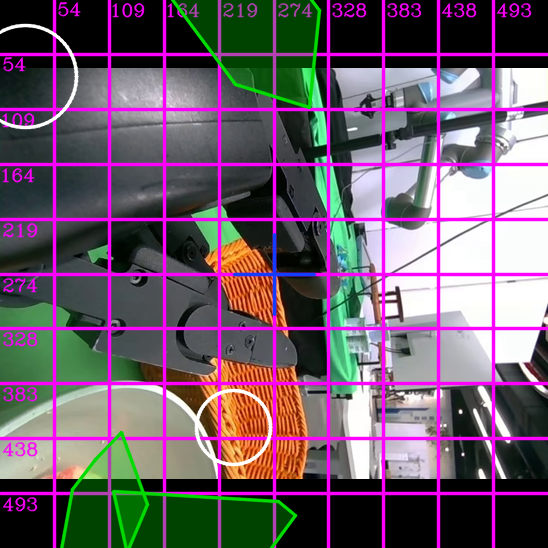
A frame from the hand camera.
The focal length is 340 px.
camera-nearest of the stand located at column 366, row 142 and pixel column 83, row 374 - Pixel column 83, row 374.
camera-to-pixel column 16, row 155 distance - 0.05m.
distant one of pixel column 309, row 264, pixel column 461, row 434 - Pixel column 461, row 434.
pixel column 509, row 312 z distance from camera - 1.96m.
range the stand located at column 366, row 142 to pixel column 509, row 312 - 1.80m.
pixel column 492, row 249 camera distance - 1.84m.
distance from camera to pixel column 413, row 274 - 1.99m.
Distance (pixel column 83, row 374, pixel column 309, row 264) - 0.19m.
